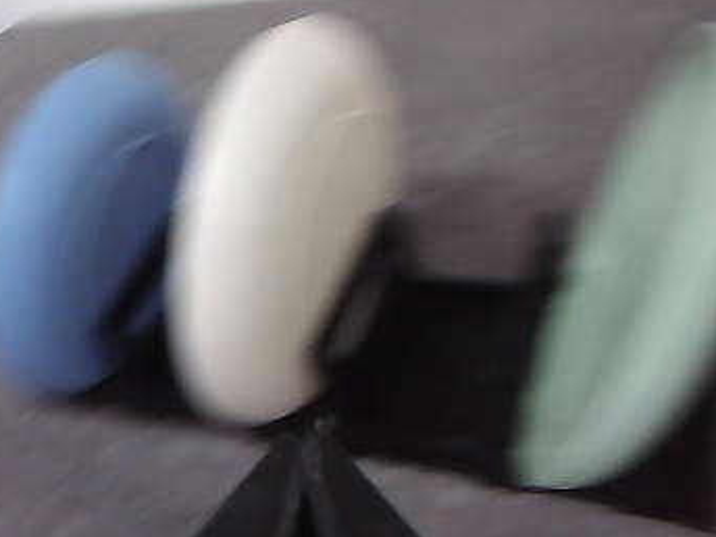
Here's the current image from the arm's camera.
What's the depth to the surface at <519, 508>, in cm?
43.0 cm
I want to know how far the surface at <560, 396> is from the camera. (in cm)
43.5 cm
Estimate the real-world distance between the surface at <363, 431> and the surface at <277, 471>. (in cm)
35.8 cm
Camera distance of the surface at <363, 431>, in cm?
46.4 cm
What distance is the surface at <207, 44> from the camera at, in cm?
87.2 cm
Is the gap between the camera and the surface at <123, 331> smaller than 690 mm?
Yes
